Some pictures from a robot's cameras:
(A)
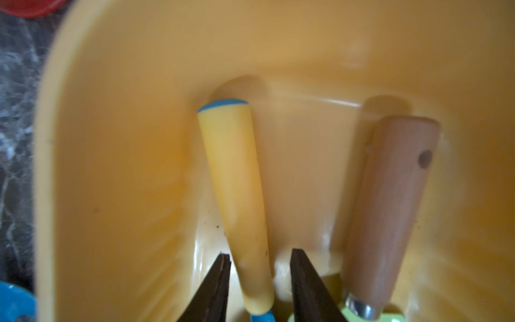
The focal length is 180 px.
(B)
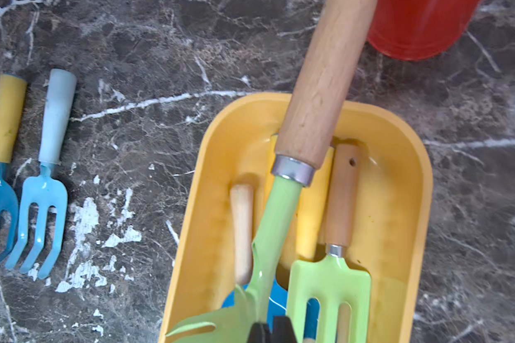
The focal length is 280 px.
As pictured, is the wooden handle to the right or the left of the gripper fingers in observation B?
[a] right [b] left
a
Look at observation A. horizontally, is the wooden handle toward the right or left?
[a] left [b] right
b
